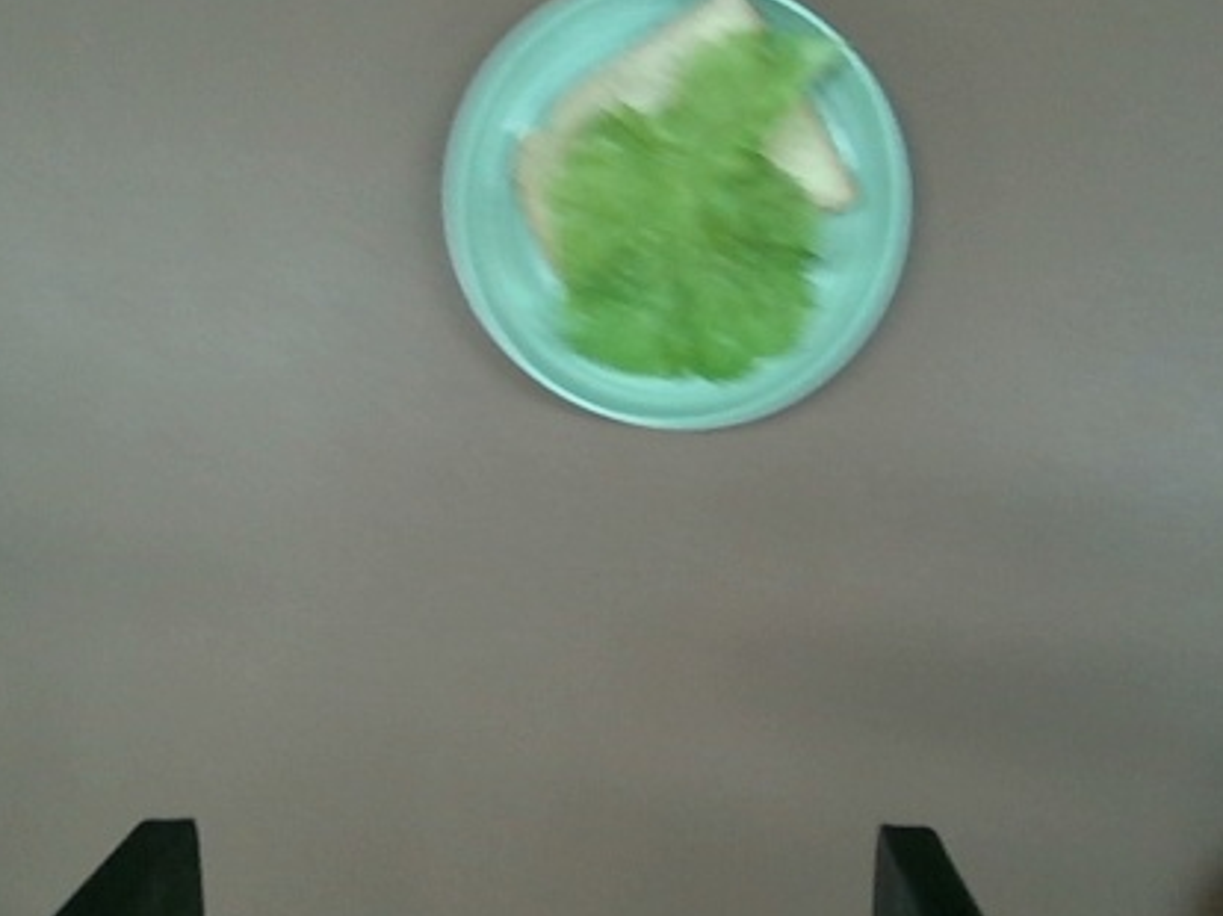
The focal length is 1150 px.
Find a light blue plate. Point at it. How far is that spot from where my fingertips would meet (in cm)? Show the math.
Where the fingertips would meet: pixel (537, 894), depth ≈ 16.4 cm
Light blue plate: pixel (583, 28), depth ≈ 50.9 cm
Forward = object depth - fingertip depth = 50.9 - 16.4 = 34.5 cm
Right of the fingertips ≈ -0.1 cm
Down from the fingertips ≈ -25.5 cm
Total distance = sqrt(forward^2 + right^2 + down^2) = sqrt(34.5^2 + (-0.1)^2 + (-25.5)^2) = 42.9 cm
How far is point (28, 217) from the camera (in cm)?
53.0
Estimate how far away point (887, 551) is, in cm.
52.7
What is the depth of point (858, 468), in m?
0.525
